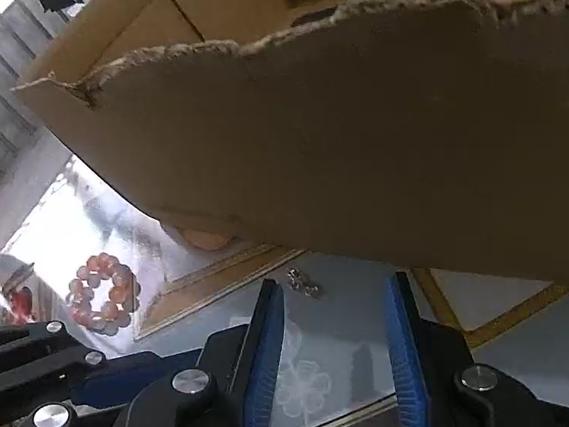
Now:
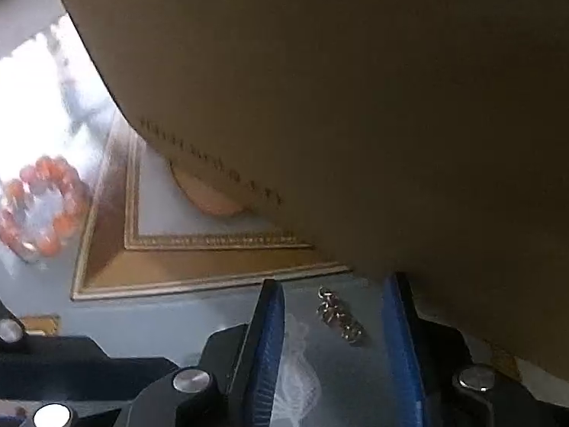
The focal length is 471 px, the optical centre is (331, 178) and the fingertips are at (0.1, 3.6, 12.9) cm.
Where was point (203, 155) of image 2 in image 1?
[202, 214]
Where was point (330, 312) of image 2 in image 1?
[296, 282]
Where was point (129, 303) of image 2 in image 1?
[173, 326]
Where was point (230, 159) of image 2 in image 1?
[221, 210]
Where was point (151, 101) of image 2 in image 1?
[156, 193]
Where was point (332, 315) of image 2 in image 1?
[298, 283]
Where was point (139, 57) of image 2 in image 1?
[138, 168]
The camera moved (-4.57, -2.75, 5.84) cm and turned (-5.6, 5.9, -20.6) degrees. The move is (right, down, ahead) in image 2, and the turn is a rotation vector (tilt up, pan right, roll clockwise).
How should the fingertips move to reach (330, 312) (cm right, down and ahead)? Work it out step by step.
Same point in image 1: (296, 282)
Lens distortion: small
With the camera's turn undone = (296, 282) rotated by (5.6, -5.9, 20.6) degrees = (222, 209)
Shift in x = 222 - 330 = -108 px
Pixels from centre = 222 - 331 = -109 px
Depth = (focal length * move right - pixels from centre * move ahead) / shift = (471 * (-4.57) - (-109) * 5.84) / (-108) = (-2152.47 - (-636.56)) / (-108) = -1515.91 / (-108) = 14.0 cm
Right of the camera = (x - centre x) * depth / focal length = (330 - 331) * 14.0 / 471 = 0.0 cm
Down from the camera = (y - centre y) * depth / focal length = (312 - 178) * 14.0 / 471 = 4.0 cm
Offset = (right, down, depth) - fingertips = (0.0, 4.0, 14.0) - (0.1, 3.6, 12.9) = (-0.1, 0.4, 1.1) cm
Between the fingers? maybe
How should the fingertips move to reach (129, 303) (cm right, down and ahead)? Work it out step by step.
Same point in image 1: (173, 326)
Lens distortion: significant, but it mostly cancels in the depth
With the camera's turn undone = (173, 326) rotated by (5.6, -5.9, 20.6) degrees = (86, 208)
Shift in y = 208 - 303 = -95 px
Pixels from centre = 208 - 178 = 30 px
Depth = (focal length * move down - pixels from centre * move ahead) / shift = (471 * (-2.75) - 30 * 5.84) / (-95) = (-1295.25 - 175.2) / (-95) = -1470.45 / (-95) = 15.5 cm
Right of the camera ≈ -7.4 cm
Down from the camera ≈ 4.5 cm
Offset = (right, down, depth) - fingertips = (-7.4, 4.5, 15.5) - (0.1, 3.6, 12.9) = (-7.5, 0.9, 2.6) cm
Between the fingers? no
